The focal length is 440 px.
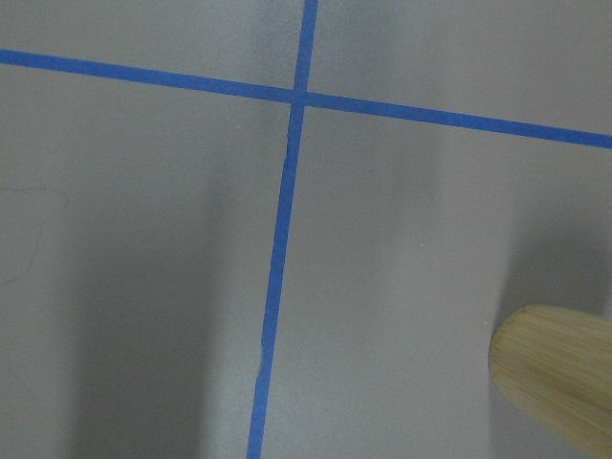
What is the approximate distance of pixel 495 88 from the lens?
1.100ft

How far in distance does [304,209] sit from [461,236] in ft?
0.391

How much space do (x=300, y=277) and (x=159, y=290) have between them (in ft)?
0.333

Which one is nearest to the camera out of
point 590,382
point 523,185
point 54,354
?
point 590,382

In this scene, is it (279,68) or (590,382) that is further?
(279,68)

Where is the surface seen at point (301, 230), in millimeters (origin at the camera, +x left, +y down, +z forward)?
(4, 2, 324)

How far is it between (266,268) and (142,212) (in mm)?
97

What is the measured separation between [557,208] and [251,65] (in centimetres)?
25.5

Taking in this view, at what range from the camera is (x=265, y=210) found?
0.322 metres

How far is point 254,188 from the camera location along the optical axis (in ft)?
1.056

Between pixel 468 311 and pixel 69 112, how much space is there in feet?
1.063

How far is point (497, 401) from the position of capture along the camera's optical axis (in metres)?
0.331

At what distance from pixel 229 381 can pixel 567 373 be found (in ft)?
0.706

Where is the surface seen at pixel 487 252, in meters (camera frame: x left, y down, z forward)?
(-0.135, 0.019, 0.332)

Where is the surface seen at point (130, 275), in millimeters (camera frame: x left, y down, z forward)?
(126, 34, 315)

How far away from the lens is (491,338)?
1.086 feet

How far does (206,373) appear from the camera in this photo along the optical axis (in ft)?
1.039

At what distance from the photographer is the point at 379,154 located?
329 mm

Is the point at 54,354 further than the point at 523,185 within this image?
No

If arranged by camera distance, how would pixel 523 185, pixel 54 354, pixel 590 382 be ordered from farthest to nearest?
1. pixel 523 185
2. pixel 54 354
3. pixel 590 382

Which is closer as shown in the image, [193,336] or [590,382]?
[590,382]

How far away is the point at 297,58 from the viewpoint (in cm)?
32.6

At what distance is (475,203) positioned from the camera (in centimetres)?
33.3
